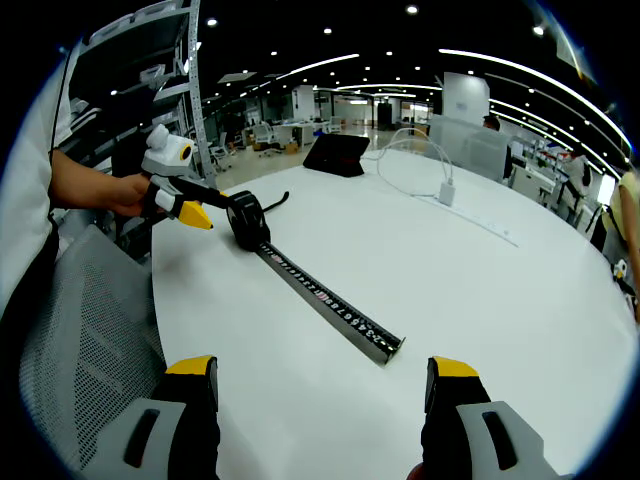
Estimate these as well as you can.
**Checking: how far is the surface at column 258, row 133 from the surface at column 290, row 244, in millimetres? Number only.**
4975

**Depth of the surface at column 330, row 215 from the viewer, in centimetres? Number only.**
39.9

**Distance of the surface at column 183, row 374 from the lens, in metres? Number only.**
0.078

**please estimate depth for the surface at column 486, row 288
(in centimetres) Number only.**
23.0

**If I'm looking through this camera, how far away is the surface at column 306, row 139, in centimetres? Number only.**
415.3

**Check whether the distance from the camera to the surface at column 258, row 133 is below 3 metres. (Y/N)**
N

